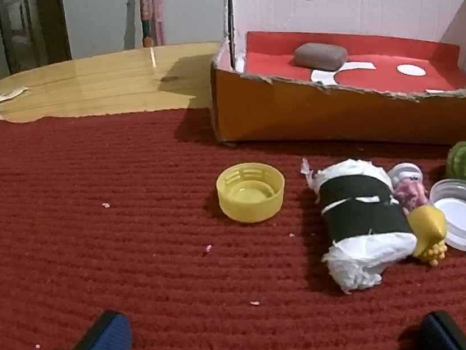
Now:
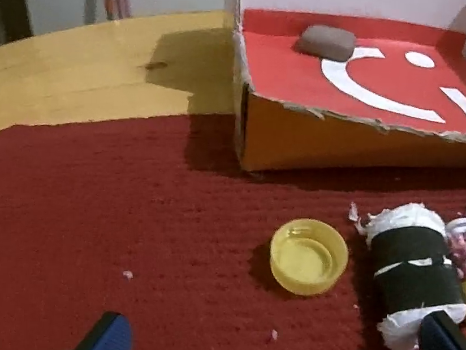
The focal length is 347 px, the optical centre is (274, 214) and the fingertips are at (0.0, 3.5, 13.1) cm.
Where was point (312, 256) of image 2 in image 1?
[256, 192]
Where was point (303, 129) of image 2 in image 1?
[262, 99]
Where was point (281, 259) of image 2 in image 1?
[227, 192]
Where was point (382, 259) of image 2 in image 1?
[329, 201]
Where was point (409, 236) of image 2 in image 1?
[356, 182]
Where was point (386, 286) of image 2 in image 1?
[330, 221]
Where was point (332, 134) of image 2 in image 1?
[282, 98]
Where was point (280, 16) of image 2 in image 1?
[278, 36]
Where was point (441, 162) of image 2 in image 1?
[405, 135]
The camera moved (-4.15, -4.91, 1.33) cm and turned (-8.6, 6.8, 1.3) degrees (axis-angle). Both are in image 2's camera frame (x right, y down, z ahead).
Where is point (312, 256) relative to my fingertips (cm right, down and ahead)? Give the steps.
In image 1: (256, 192)
Lens distortion: small
With the camera's turn undone = (256, 192) rotated by (8.6, -6.8, -1.3) degrees = (212, 139)
Disparity in y = 139 - 256 = -117 px
Pixels from centre = 139 - 214 = -75 px
Depth = (focal length * move down - pixels from centre * move ahead) / disparity = (347 * (-4.91) - (-75) * 1.33) / (-117) = (-1703.77 - (-99.75)) / (-117) = -1604.02 / (-117) = 13.7 cm
Right of the camera = (x - centre x) * depth / focal length = (312 - 274) * 13.7 / 347 = 1.5 cm
Down from the camera = (y - centre y) * depth / focal length = (256 - 214) * 13.7 / 347 = 1.7 cm
Offset = (right, down, depth) - fingertips = (1.5, 1.7, 13.7) - (0.0, 3.5, 13.1) = (1.5, -1.8, 0.6) cm
Between the fingers? maybe
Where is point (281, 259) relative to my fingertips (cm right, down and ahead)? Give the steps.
In image 1: (227, 192)
Lens distortion: small
With the camera's turn undone = (227, 192) rotated by (8.6, -6.8, -1.3) degrees = (181, 139)
Disparity in y = 139 - 259 = -120 px
Pixels from centre = 139 - 214 = -75 px
Depth = (focal length * move down - pixels from centre * move ahead) / disparity = (347 * (-4.91) - (-75) * 1.33) / (-120) = (-1703.77 - (-99.75)) / (-120) = -1604.02 / (-120) = 13.4 cm
Right of the camera = (x - centre x) * depth / focal length = (281 - 274) * 13.4 / 347 = 0.3 cm
Down from the camera = (y - centre y) * depth / focal length = (259 - 214) * 13.4 / 347 = 1.7 cm
Offset = (right, down, depth) - fingertips = (0.3, 1.7, 13.4) - (0.0, 3.5, 13.1) = (0.3, -1.8, 0.3) cm
Between the fingers? maybe
